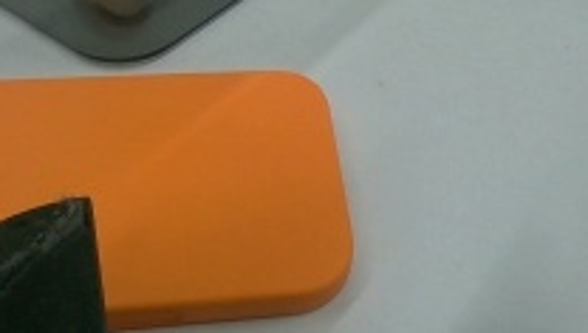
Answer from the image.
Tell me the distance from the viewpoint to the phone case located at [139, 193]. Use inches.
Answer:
6.2 inches or so.
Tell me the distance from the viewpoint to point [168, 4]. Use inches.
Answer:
8.6 inches or so.
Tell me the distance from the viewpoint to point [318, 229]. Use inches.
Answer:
6.0 inches or so.
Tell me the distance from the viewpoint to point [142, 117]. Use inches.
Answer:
6.8 inches or so.
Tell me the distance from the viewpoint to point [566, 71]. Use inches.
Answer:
8.1 inches or so.
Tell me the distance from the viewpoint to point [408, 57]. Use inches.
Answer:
8.2 inches or so.
